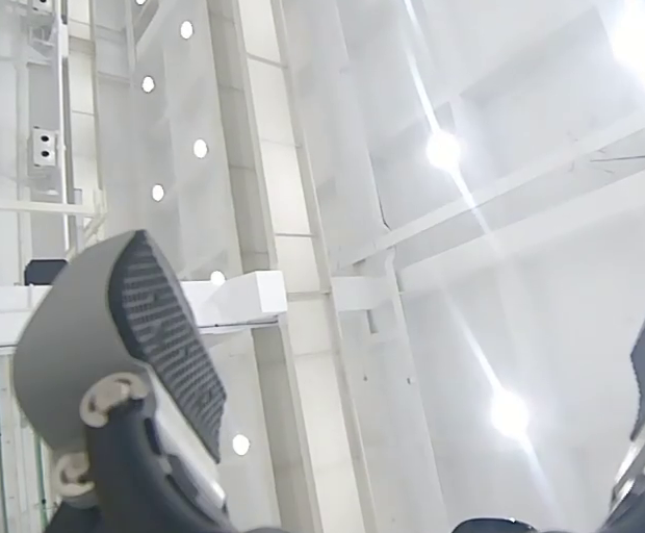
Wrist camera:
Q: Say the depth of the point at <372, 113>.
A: 205.0 inches
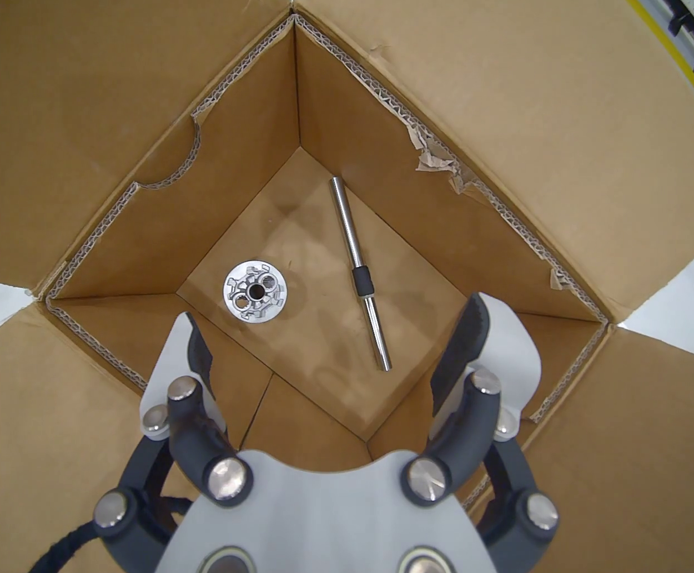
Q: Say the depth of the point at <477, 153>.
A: 6.3 inches
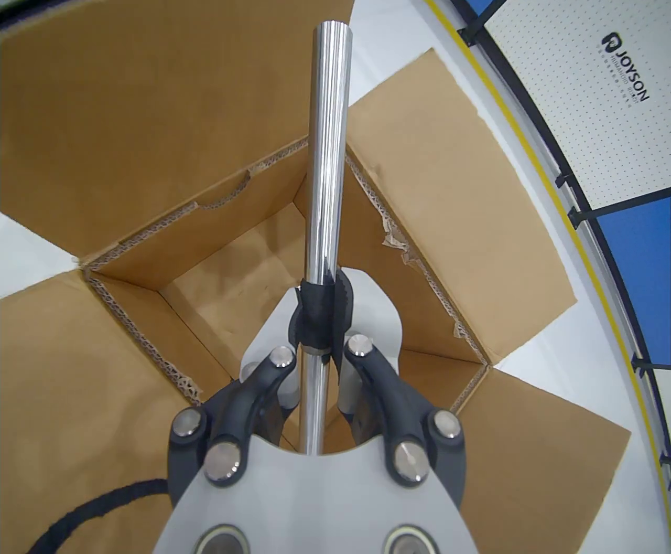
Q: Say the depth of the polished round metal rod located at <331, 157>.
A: 4.0 inches
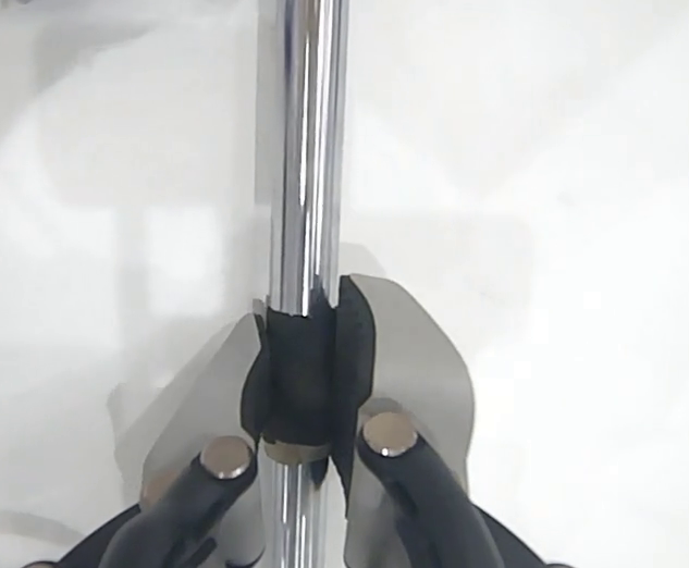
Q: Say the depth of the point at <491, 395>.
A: 6.0 inches
